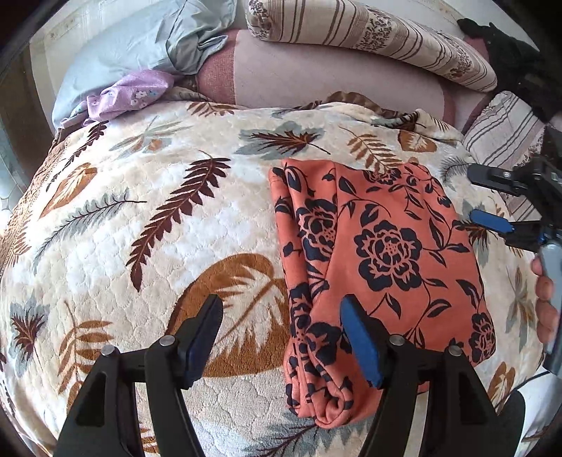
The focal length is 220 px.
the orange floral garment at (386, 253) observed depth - 17.1 centimetres
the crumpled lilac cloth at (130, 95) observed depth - 29.5 centimetres
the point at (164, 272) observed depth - 19.3 centimetres
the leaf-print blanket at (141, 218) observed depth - 22.4 centimetres
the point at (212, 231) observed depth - 22.5 centimetres
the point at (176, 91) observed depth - 37.6 centimetres
